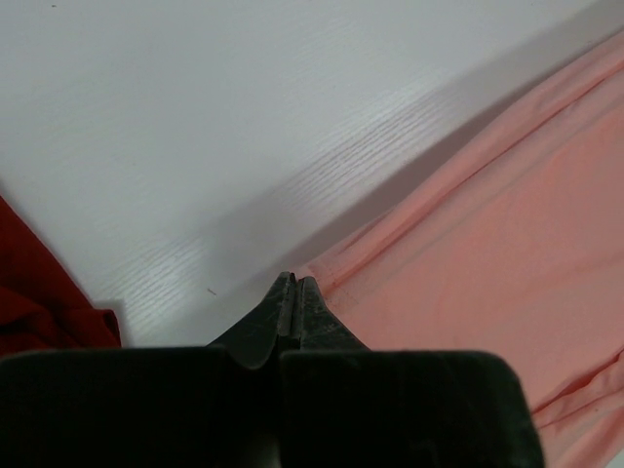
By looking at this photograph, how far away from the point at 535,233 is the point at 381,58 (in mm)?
171

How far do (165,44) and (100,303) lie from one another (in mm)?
165

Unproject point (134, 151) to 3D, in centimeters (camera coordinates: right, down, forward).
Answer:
(-11.1, -5.4, 23.2)

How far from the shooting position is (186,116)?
9.41 inches

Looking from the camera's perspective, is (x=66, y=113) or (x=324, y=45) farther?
(x=324, y=45)

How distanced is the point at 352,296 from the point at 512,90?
0.676ft

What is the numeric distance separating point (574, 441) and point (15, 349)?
383 mm

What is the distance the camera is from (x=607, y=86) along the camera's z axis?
29.2cm

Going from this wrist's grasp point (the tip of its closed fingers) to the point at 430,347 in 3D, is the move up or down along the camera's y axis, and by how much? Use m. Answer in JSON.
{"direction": "down", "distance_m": 0.061}

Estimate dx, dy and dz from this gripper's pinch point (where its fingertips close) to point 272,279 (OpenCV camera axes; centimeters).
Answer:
(-2.2, 1.0, 10.2)

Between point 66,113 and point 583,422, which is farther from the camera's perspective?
point 583,422

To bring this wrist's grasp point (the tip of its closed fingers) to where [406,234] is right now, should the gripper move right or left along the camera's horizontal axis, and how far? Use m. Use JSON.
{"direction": "right", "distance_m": 0.067}

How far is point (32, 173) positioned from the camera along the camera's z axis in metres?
0.219

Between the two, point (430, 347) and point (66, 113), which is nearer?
point (66, 113)

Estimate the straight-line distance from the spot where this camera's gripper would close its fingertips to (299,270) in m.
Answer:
0.101

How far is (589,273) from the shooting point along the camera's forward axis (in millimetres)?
300

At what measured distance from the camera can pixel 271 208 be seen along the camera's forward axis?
252 millimetres

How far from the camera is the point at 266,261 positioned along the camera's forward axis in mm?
251

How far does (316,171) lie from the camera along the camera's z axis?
25.8cm

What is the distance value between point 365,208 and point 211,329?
130 mm

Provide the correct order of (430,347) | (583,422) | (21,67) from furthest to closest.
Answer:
(583,422) → (430,347) → (21,67)

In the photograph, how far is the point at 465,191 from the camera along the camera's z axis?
26.4 cm

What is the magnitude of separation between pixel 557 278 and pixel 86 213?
13.12 inches

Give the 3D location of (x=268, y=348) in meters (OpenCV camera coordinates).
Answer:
(-0.009, 0.022, 0.078)

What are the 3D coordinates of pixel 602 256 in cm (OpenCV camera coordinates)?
(23.0, 1.4, 30.2)

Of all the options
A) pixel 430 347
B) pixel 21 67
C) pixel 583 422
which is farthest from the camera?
pixel 583 422

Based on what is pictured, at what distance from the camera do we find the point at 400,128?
27.3cm
